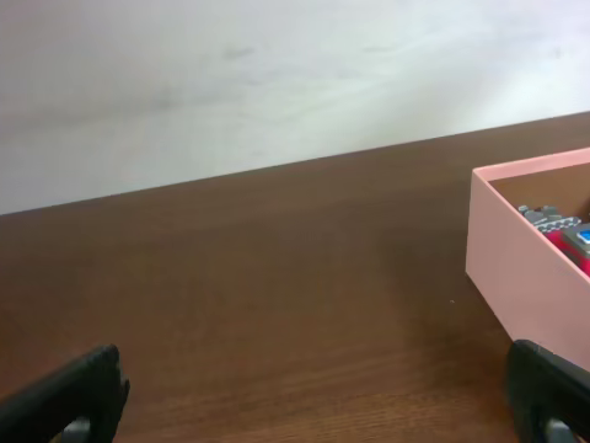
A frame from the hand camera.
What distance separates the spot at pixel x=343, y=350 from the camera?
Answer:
roughly 0.306 metres
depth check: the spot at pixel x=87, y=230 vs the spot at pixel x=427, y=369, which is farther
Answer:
the spot at pixel x=87, y=230
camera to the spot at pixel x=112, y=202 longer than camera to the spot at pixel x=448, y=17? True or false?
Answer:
true
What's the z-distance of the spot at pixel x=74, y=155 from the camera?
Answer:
roughly 0.618 metres
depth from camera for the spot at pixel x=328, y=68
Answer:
roughly 0.560 metres
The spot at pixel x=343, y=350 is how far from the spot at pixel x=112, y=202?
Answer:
roughly 0.469 metres
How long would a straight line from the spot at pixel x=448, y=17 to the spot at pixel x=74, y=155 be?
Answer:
roughly 0.575 metres
